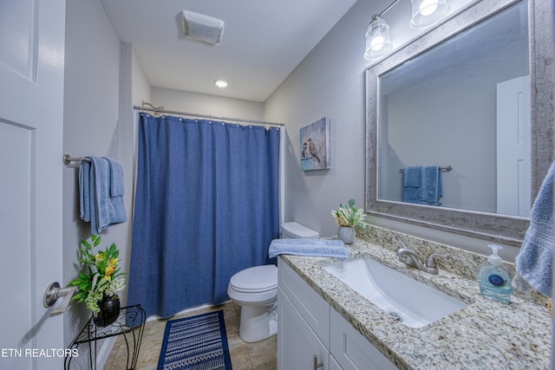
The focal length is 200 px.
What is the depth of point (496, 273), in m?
0.618
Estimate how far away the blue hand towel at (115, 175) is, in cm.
118.7
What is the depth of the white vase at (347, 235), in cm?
112.2
